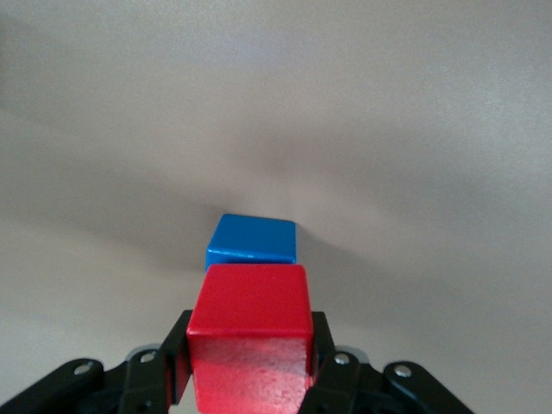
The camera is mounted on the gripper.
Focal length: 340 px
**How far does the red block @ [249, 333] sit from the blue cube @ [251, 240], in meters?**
About 0.070 meters

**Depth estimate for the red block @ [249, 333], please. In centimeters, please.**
About 13.6 centimeters

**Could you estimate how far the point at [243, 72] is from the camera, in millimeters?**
About 190 millimeters

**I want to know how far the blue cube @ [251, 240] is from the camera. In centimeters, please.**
About 19.7 centimeters

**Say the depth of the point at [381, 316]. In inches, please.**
About 10.0 inches

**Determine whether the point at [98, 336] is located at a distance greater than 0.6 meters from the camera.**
No

